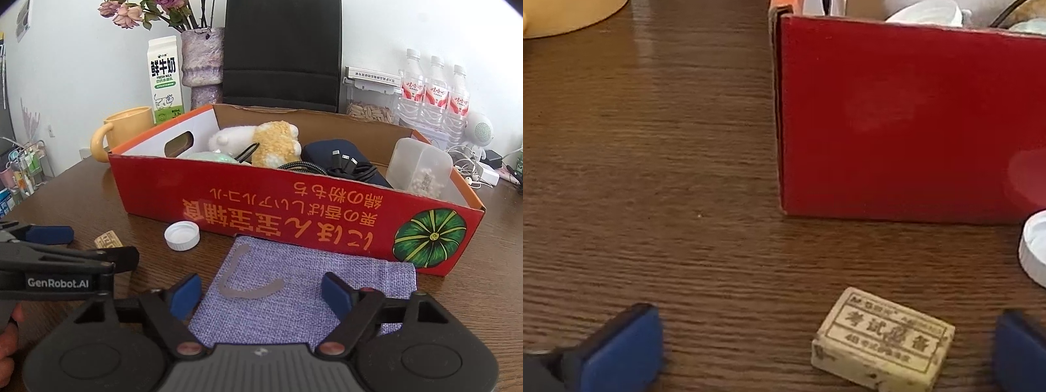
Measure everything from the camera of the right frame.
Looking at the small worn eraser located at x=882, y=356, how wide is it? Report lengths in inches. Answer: 1.3 inches
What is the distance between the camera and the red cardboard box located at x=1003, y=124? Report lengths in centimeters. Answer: 17.6 centimeters
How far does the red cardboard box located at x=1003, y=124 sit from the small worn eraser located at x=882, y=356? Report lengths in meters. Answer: 0.074 meters
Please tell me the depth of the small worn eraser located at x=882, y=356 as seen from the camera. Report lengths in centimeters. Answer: 14.7 centimeters
